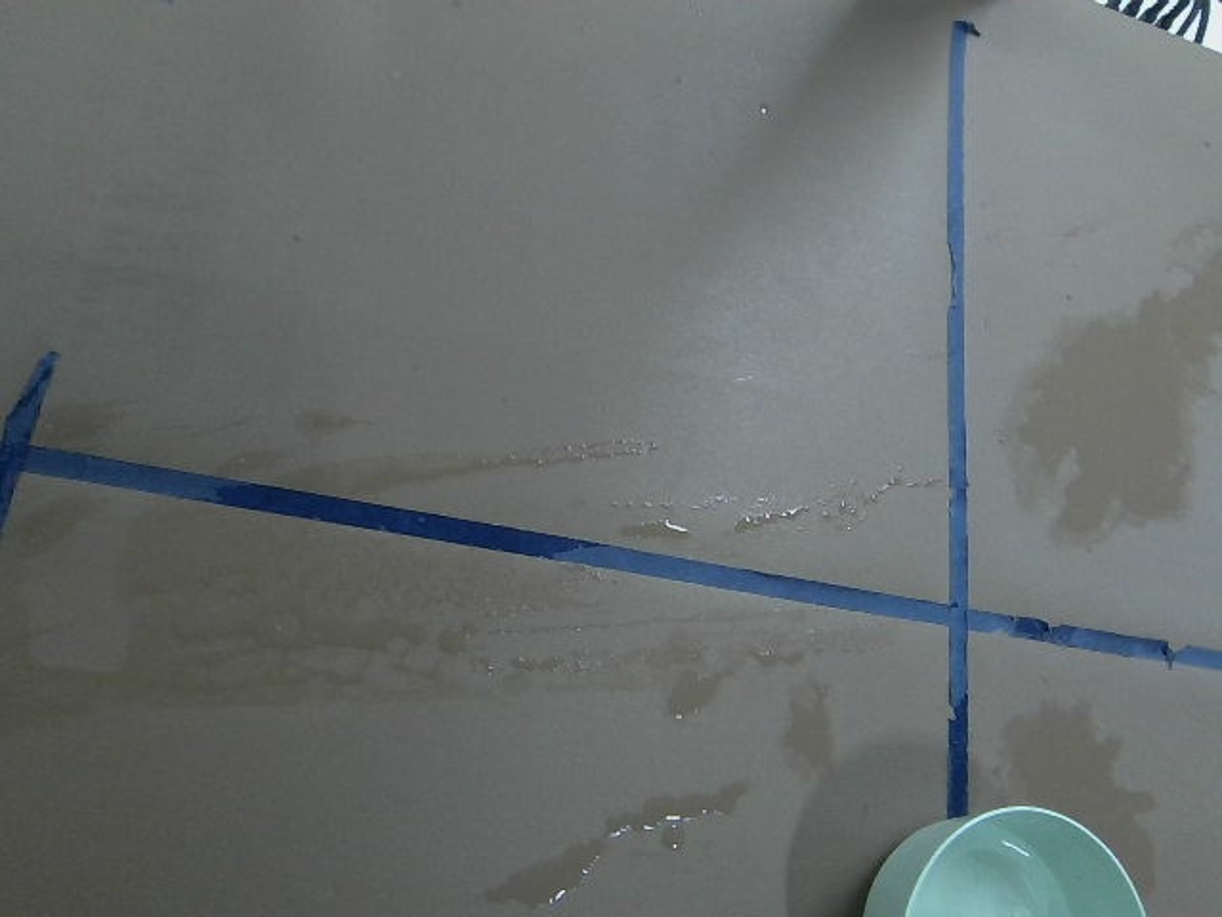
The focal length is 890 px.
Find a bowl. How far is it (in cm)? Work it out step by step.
Location: (1020, 860)
Edge pixels: (886, 861), (1117, 861)
Size in the image = 1117 - 886 = 231 px
Physical size ≈ 9.4 cm
Distance = focal length · physical size / size in the image = 890 · 9.4 / 231 = 36.2 cm
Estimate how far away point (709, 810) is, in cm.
35.9
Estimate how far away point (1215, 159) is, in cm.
54.9
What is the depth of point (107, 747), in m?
0.302
